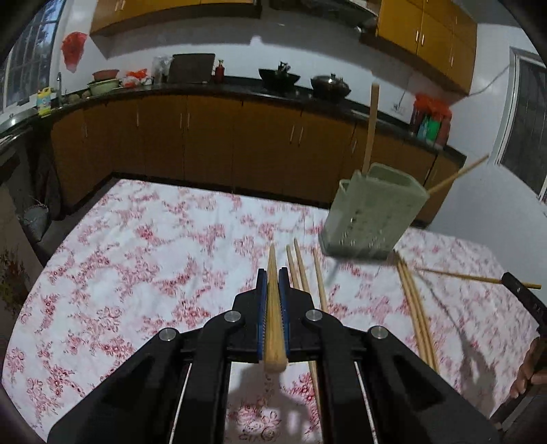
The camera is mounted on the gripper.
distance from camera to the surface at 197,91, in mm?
Somewhere near 1089 mm.
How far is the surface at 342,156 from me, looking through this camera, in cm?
It's about 135.3 cm away.
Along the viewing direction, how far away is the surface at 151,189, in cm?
Maybe 36.5 cm.
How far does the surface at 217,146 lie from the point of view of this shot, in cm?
Around 132.7 cm.
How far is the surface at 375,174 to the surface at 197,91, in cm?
My estimate is 126.9 cm.
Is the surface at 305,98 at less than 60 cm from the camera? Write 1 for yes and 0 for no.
0
